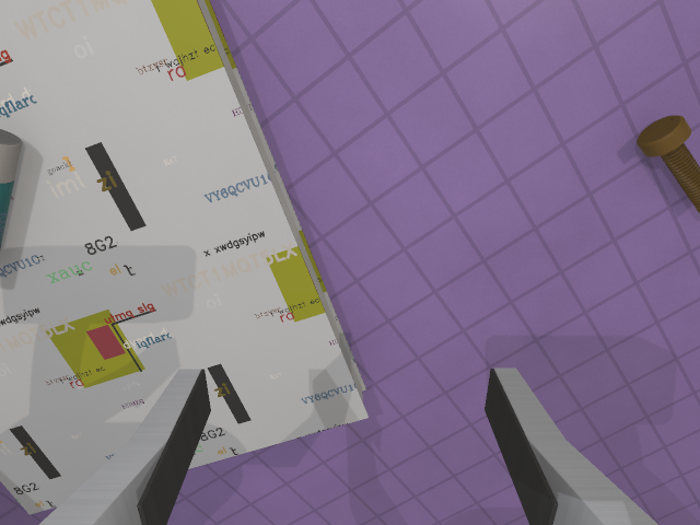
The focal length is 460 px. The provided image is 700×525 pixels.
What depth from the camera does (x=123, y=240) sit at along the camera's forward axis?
0.158 meters

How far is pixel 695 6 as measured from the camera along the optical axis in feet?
0.497

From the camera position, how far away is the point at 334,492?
23.1cm

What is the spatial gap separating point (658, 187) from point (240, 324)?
0.168 meters

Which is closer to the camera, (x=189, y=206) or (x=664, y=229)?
(x=189, y=206)

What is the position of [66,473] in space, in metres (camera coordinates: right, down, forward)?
(-0.123, 0.091, 0.198)

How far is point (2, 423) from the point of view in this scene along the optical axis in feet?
0.613

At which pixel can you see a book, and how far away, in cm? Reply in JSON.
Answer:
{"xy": [148, 248], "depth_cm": 15.9}

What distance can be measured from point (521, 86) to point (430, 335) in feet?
0.339

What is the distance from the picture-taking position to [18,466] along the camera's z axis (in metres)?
0.196

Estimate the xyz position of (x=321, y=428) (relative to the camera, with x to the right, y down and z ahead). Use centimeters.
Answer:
(-1.2, 6.9, 19.1)

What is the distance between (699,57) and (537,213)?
7.3cm

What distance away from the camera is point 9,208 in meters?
0.153

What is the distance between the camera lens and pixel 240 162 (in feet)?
0.488

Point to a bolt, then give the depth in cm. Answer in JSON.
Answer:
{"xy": [674, 152], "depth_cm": 15.9}

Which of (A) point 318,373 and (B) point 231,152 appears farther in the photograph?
(A) point 318,373

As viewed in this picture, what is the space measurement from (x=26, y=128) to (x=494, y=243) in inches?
6.60

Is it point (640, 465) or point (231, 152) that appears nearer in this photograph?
point (231, 152)

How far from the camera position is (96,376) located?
17.9 centimetres
